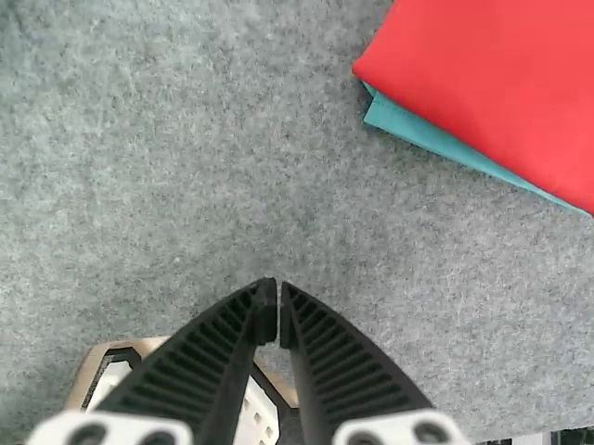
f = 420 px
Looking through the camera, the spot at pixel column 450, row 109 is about 19.2 cm away.
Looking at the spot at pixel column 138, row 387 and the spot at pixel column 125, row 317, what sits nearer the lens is the spot at pixel column 138, row 387.
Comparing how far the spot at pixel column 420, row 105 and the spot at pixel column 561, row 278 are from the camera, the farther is the spot at pixel column 561, row 278.
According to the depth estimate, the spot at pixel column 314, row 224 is 22.7 cm from the camera.
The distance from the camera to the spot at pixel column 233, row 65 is 20.6 cm.
